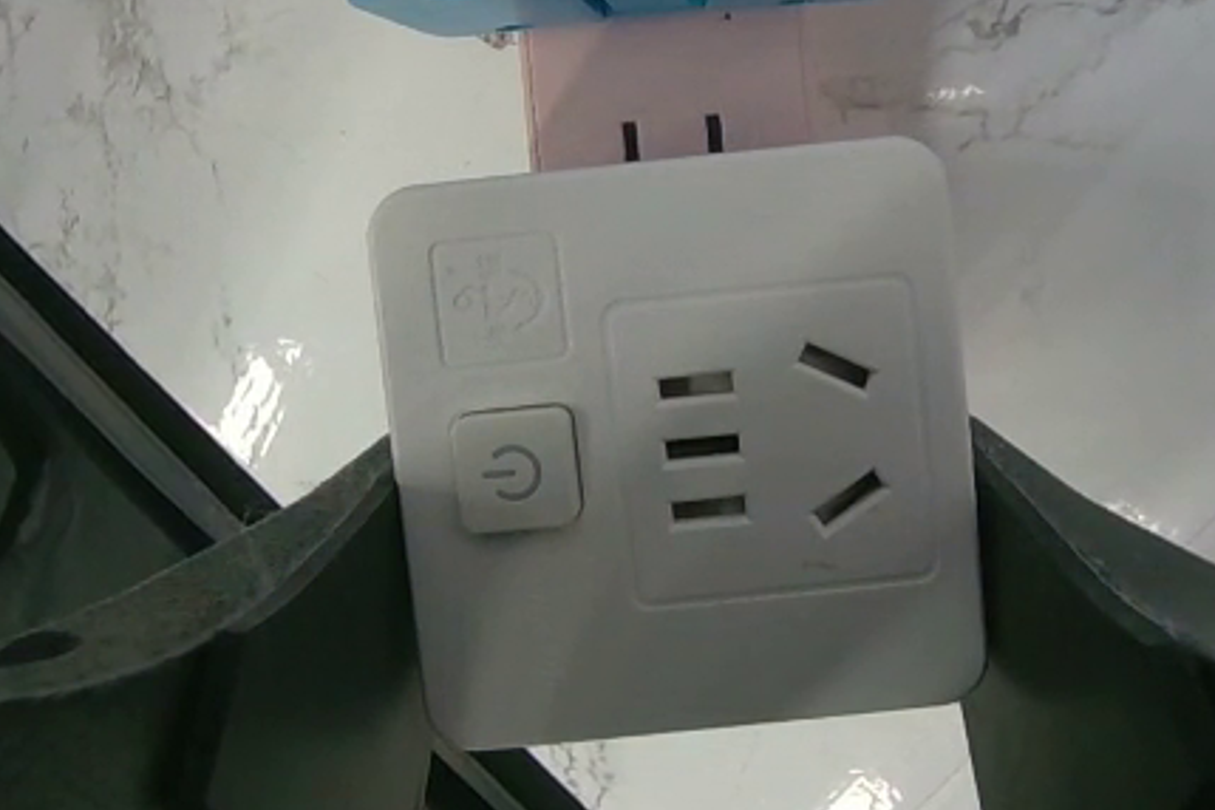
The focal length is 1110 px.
<question>If you need the shorter item, which of the power button at (514,454) or the white plug-in adapter should you not choose?</question>
<answer>the white plug-in adapter</answer>
<question>If the white plug-in adapter and the power button at (514,454) were each laid flat in a case, which would need the longer case, the power button at (514,454) or the white plug-in adapter?</question>
<answer>the white plug-in adapter</answer>
